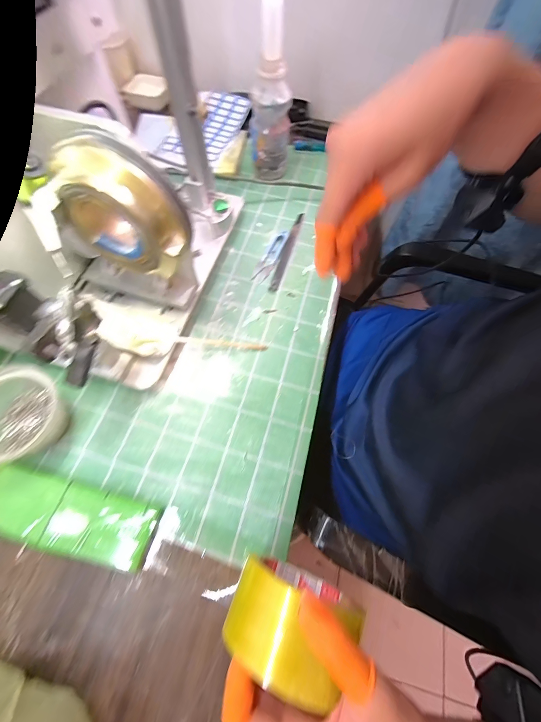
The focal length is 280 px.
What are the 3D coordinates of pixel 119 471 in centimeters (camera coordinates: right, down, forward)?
(-16.7, 12.2, 30.6)

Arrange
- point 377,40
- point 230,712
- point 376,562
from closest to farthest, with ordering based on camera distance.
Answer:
point 230,712 < point 376,562 < point 377,40

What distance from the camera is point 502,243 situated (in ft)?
1.965

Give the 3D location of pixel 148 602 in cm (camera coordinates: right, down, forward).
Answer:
(-11.4, 22.6, 25.9)

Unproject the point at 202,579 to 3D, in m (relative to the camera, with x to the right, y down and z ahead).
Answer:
(-0.067, 0.216, 0.273)

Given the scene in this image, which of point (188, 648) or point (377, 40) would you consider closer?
point (188, 648)

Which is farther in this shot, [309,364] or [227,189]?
[227,189]

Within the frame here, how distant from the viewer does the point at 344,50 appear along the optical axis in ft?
1.661

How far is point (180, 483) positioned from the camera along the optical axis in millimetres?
299

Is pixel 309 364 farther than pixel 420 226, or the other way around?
pixel 420 226

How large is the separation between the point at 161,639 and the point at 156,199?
387mm

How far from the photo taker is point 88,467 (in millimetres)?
306

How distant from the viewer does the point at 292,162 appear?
0.528 meters

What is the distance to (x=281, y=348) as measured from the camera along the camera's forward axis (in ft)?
1.212

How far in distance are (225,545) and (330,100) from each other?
0.823 meters

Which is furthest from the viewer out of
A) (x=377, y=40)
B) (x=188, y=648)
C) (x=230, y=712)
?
(x=377, y=40)

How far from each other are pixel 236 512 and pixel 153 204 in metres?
0.301

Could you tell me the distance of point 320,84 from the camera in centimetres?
56.7

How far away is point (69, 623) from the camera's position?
256 millimetres

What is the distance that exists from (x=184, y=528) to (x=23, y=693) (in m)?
0.155

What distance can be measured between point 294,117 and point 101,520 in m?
0.753

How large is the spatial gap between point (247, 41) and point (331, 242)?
638 mm

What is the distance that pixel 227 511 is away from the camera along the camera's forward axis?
0.289m
